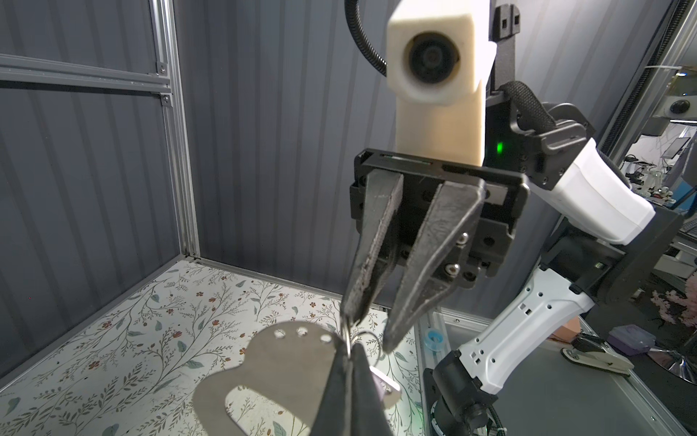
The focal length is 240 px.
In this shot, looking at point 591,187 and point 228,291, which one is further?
point 228,291

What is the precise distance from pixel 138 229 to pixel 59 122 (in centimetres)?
26.8

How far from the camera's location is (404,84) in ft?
0.33

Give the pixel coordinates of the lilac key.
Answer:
[380,386]

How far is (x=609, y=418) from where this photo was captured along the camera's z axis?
52.5cm

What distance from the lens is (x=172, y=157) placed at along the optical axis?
2.216 feet

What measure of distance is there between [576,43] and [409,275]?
643mm

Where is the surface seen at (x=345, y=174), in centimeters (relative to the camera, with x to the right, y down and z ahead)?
(-0.9, -10.3, 63.7)

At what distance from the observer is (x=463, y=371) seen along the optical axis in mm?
398

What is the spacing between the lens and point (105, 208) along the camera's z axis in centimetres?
54.0

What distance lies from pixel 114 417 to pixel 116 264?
1.090 ft

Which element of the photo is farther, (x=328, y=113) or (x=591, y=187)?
(x=328, y=113)

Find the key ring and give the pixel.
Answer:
[369, 344]

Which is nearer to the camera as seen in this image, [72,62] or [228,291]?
[72,62]

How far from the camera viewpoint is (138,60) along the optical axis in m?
0.54

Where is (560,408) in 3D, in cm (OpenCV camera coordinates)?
(45.8, 38.7, 52.6)

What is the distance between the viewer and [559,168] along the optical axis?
211mm

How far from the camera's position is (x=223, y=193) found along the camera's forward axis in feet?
2.36

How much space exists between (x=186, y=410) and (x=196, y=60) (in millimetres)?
697
